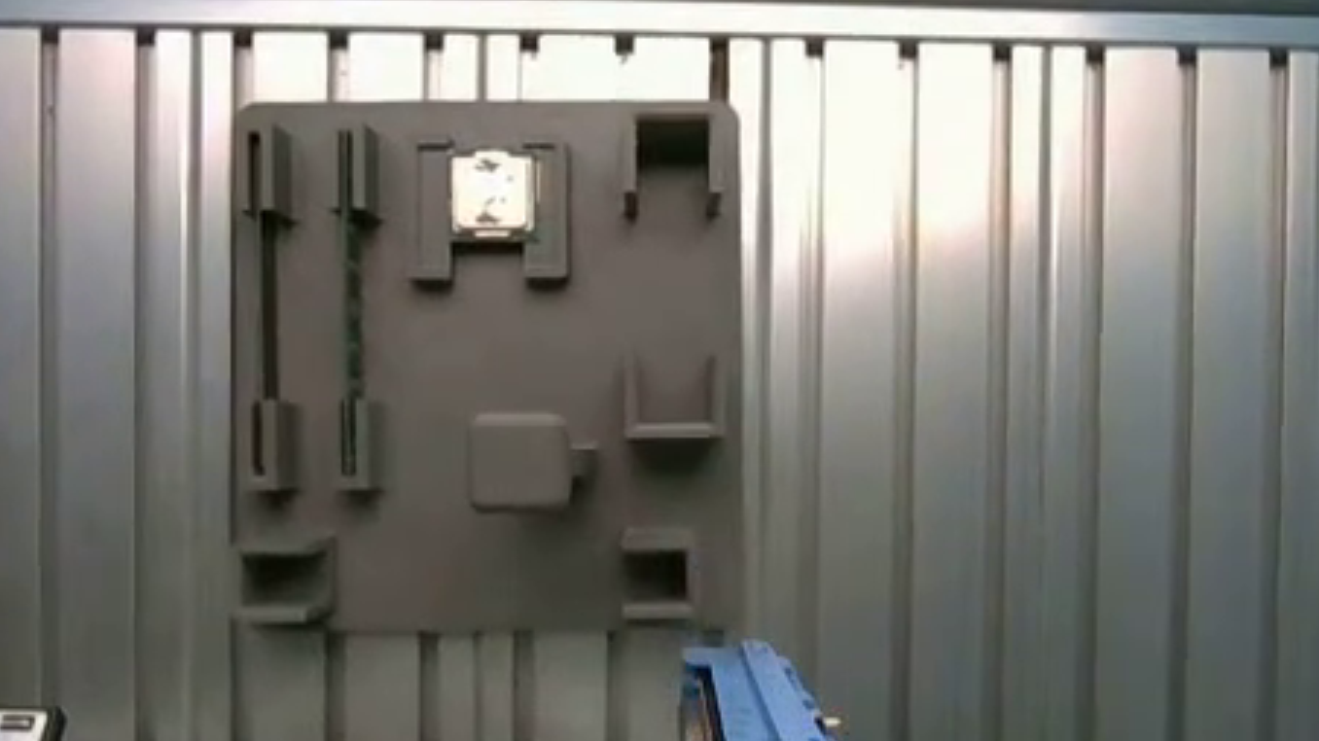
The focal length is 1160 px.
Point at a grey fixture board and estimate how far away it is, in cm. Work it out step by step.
Location: (491, 290)
Opposite edges: (487, 103), (487, 628)
Span in pixels = 628 - 103 = 525 px
Actual span ≈ 21.3 cm
Depth = focal length · actual span / span in pixels = 1160 · 21.3 / 525 = 47.1 cm
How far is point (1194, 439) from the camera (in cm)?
48.5
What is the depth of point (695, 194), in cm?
47.2
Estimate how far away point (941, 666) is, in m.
0.48
